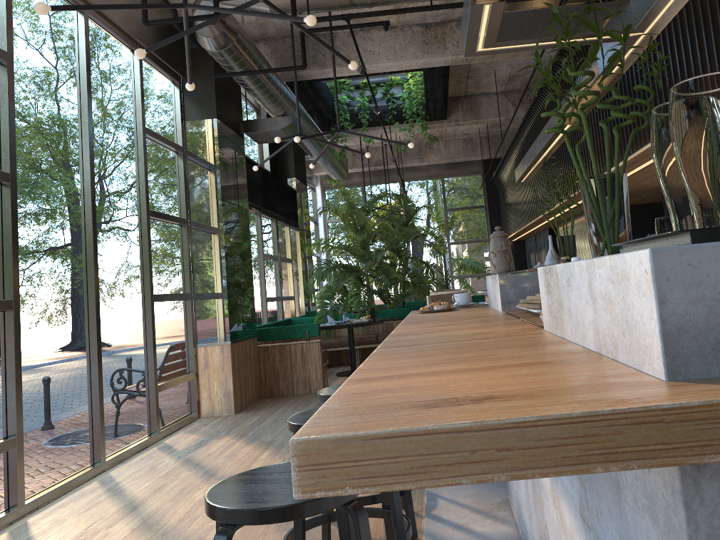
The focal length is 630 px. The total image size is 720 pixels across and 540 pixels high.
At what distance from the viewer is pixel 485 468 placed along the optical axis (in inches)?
23.7

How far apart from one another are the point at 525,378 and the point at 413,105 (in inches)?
382

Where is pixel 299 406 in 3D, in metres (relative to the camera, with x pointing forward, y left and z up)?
(7.18, 0.65, -1.48)

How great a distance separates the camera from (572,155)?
8.65ft

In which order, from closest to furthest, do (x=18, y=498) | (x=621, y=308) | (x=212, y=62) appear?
(x=621, y=308), (x=18, y=498), (x=212, y=62)

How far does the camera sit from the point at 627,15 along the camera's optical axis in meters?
2.86

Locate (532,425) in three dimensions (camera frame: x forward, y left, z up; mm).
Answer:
(597, -163, -146)

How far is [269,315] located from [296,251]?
1303mm

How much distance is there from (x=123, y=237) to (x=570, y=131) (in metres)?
4.39

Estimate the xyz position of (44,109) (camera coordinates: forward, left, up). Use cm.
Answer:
(479, 230, 118)

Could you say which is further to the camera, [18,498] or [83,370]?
[83,370]

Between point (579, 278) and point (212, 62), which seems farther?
point (212, 62)

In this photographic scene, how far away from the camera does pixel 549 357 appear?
997mm

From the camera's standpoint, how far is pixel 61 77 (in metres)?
5.03

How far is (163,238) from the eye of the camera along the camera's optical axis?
21.9 feet

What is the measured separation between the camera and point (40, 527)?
3995mm

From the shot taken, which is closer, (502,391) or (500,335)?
(502,391)

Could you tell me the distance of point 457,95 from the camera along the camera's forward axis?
35.6 feet

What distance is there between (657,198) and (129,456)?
670cm

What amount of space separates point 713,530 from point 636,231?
8521 millimetres

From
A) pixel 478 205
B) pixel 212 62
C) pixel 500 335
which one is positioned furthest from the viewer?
pixel 478 205

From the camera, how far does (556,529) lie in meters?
1.65

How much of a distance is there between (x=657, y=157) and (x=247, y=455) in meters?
4.77
